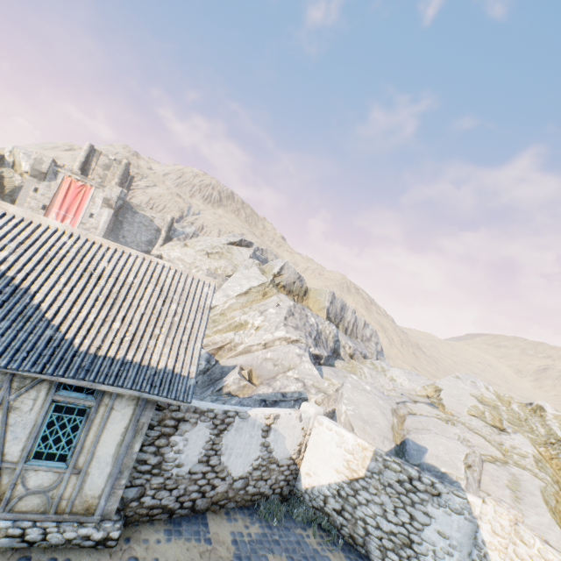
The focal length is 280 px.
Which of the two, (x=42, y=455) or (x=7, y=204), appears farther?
(x=7, y=204)

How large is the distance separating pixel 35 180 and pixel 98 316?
121 ft

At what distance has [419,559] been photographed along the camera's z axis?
8.07 metres

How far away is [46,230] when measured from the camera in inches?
292

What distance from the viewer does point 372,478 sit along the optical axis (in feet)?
30.0

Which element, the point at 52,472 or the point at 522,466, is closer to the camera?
the point at 52,472

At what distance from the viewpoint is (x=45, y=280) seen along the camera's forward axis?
21.7 ft

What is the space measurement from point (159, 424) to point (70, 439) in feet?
5.91

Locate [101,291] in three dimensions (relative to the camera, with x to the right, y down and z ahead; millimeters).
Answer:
(-4561, 279, 7137)

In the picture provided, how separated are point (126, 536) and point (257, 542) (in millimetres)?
3399

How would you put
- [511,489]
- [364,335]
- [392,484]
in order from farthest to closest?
1. [364,335]
2. [511,489]
3. [392,484]

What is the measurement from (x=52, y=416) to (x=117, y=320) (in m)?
2.30

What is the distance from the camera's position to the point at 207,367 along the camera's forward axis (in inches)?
717

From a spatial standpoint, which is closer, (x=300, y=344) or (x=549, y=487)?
(x=549, y=487)

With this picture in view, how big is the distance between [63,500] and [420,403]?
1658 cm

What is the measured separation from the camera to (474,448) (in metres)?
10.8

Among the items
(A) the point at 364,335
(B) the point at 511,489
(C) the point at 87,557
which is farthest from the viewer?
(A) the point at 364,335

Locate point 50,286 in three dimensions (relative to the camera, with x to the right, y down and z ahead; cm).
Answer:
(-541, 13, 659)

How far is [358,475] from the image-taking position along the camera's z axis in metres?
9.34

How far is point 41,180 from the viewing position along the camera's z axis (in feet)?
106

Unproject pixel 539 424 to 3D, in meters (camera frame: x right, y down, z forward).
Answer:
(12.99, 7.23, 14.06)

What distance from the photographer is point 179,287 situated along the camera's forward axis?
8438 millimetres

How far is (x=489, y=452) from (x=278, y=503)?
9.12 metres
